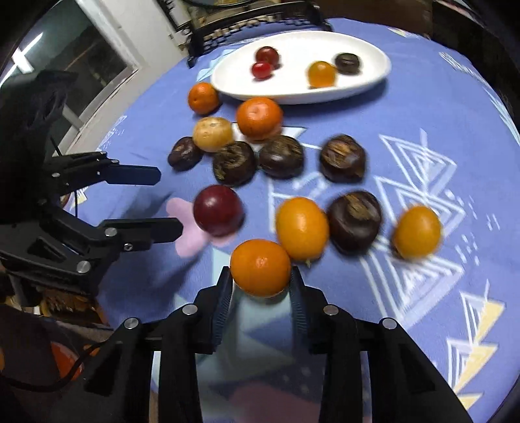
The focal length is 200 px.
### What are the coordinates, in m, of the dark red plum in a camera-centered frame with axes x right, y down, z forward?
(-0.030, -0.008, 0.140)

